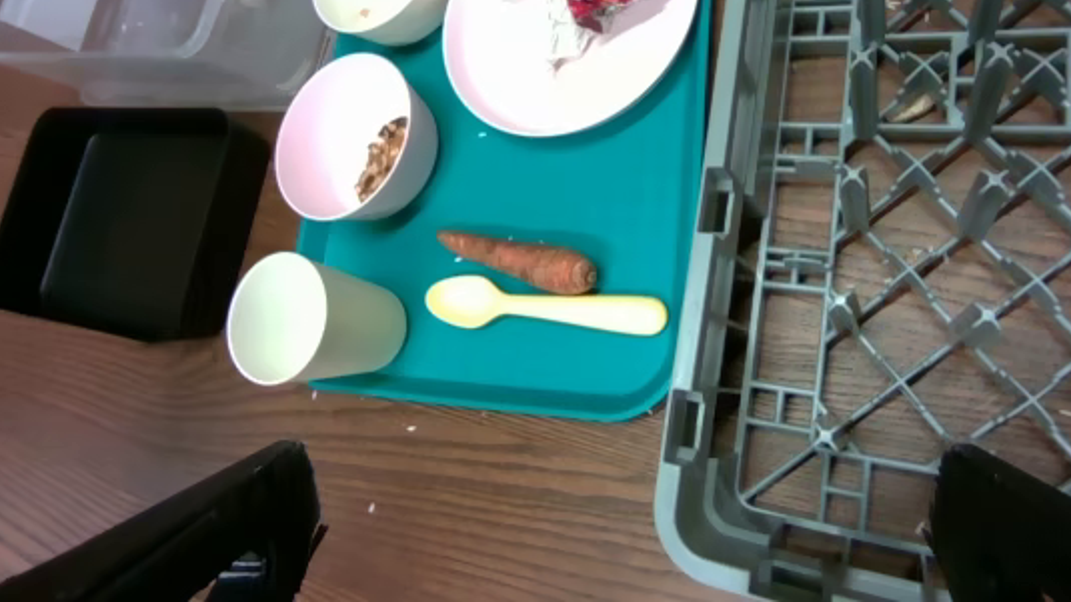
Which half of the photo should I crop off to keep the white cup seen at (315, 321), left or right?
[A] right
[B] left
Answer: A
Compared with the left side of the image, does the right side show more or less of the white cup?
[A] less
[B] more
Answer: A
